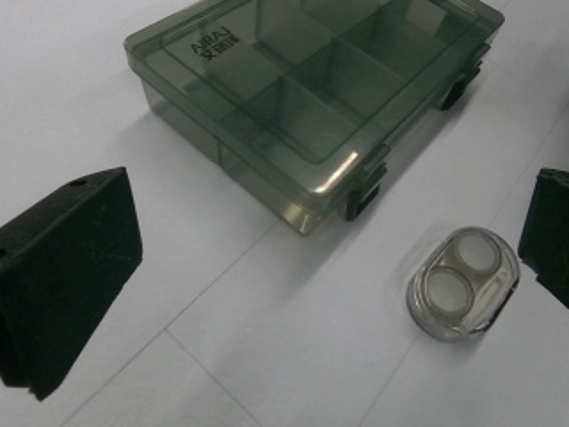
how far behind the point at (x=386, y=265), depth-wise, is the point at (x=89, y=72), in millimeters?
43
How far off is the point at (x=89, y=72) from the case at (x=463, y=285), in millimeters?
251
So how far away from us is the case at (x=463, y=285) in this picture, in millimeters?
184
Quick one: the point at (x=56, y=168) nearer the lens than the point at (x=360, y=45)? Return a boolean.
true
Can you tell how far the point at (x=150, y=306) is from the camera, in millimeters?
181
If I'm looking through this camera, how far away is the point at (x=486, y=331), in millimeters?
192
